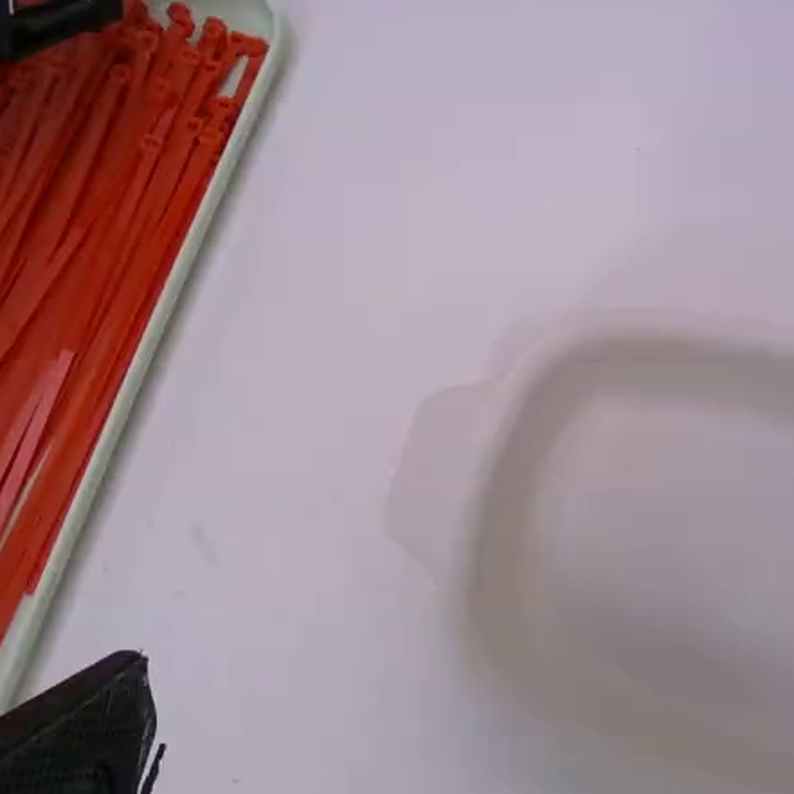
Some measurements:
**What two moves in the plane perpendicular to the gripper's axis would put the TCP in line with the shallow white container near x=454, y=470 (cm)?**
left 1 and down 4

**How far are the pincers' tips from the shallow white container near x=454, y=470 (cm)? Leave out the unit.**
14

